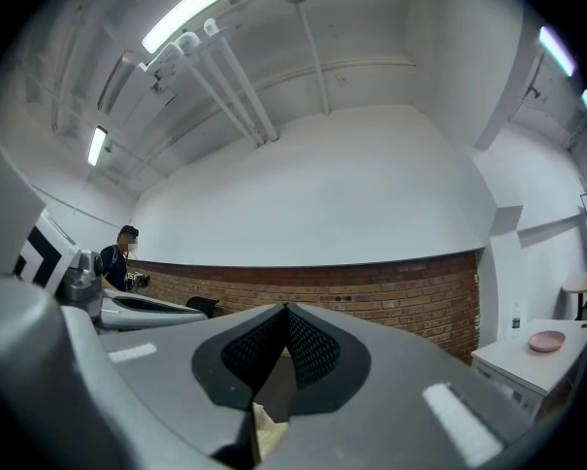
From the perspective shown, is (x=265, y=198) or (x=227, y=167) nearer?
(x=265, y=198)

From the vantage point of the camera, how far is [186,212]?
63.50 inches

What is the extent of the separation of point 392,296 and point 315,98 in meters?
2.007

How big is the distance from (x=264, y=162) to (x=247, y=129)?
1.403ft

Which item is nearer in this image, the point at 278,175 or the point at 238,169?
the point at 278,175

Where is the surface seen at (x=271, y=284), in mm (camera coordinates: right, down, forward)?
(-180, 400, 1154)

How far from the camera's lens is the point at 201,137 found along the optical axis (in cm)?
162.4

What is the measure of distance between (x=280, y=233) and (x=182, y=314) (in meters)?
0.996

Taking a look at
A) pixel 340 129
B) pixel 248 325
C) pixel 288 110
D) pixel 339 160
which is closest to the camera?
pixel 248 325

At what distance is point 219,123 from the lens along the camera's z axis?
1481 mm

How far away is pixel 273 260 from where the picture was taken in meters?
1.058

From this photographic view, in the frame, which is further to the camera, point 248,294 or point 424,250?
point 248,294

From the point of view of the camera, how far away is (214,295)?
1.291 metres

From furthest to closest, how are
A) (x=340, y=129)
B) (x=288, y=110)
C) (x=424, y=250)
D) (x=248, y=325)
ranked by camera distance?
(x=288, y=110)
(x=340, y=129)
(x=424, y=250)
(x=248, y=325)

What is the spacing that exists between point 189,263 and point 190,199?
34.84 inches

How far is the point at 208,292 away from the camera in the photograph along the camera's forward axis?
132.5 centimetres

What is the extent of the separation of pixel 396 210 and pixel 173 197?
283.6 centimetres

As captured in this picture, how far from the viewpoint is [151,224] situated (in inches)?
76.77

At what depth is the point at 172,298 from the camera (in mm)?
1483

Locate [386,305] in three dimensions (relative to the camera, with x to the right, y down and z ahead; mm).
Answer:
(635, 480, 855)

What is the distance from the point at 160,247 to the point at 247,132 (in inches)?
75.64

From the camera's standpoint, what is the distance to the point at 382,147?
1.047 metres

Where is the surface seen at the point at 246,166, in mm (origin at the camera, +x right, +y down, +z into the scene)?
(-508, -752, 1475)
